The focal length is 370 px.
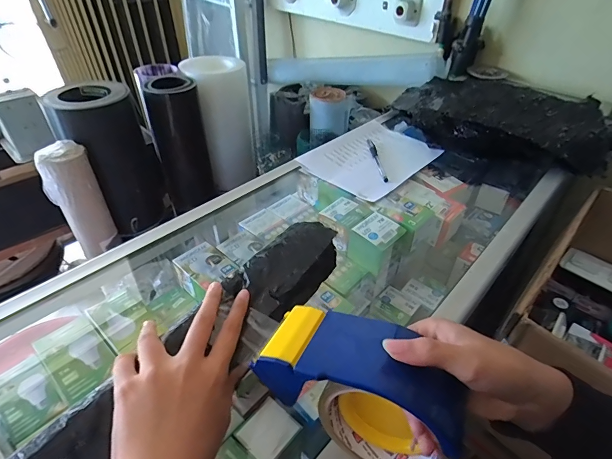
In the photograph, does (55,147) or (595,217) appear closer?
(595,217)

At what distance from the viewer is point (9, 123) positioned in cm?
132.7

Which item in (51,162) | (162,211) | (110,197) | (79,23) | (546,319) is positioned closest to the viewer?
(546,319)

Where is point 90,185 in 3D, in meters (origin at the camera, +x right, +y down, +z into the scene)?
(-0.622, -0.127, 1.092)

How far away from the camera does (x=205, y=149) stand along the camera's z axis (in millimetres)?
1363

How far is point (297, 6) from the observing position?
1478 millimetres

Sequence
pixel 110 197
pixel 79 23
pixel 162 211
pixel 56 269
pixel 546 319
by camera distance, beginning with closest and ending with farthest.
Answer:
pixel 546 319 < pixel 110 197 < pixel 162 211 < pixel 56 269 < pixel 79 23

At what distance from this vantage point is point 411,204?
579 millimetres

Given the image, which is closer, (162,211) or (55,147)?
(55,147)

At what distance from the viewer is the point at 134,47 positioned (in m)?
2.100

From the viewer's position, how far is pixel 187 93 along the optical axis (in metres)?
1.205

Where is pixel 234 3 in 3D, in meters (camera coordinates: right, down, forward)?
(-0.298, -0.952, 1.566)

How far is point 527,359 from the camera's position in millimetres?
243

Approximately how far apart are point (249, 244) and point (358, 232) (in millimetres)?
180

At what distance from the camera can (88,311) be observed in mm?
492

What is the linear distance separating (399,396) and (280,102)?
106.2 cm

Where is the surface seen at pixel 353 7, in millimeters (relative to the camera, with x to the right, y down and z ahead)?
(171, -800, 1315)

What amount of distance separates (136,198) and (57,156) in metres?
0.298

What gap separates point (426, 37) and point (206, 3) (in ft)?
3.504

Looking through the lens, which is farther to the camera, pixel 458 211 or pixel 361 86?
pixel 361 86

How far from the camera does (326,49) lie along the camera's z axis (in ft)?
5.286

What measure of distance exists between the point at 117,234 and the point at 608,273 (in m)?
1.346

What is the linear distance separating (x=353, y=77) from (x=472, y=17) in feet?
1.620
